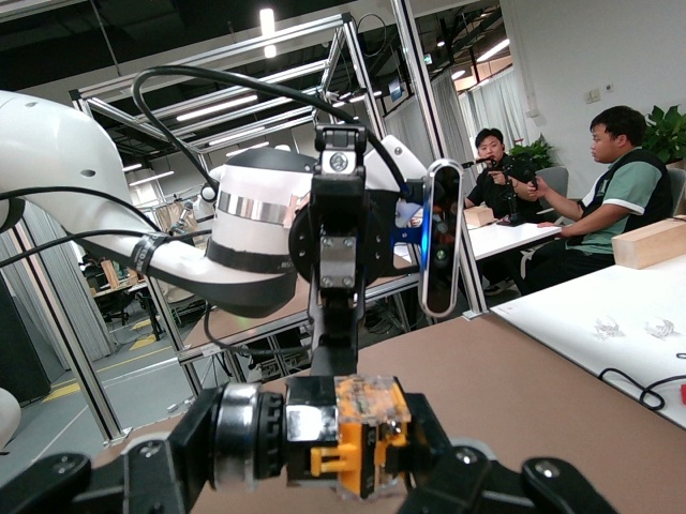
**Is the orange switch at column 359, row 435 more than 100 millimeters from where the picture was taken? Answer yes or no.**
Yes

**Guess how far the surface at column 482, row 353 is from the lens. Use a full sentence.**
The depth of the surface at column 482, row 353 is 1047 millimeters.

**Where along the depth axis is the surface at column 307, row 419, counting from the camera? Use a full sentence.**
The surface at column 307, row 419 appears at a camera distance of 134 millimeters.

**Guess how far the surface at column 115, row 481 is from the lens. Use a full sentence.**
From the lens, the surface at column 115, row 481 is about 107 millimeters away.

**For the surface at column 240, row 303 and the surface at column 516, row 384, which is farther from the camera? Use a full sentence.**
Of the surface at column 240, row 303 and the surface at column 516, row 384, the one with the larger depth is the surface at column 516, row 384.

**What's the range from the camera to the surface at column 36, row 287? Use a full sentence.**
The distance between the lens and the surface at column 36, row 287 is 1073 millimeters.

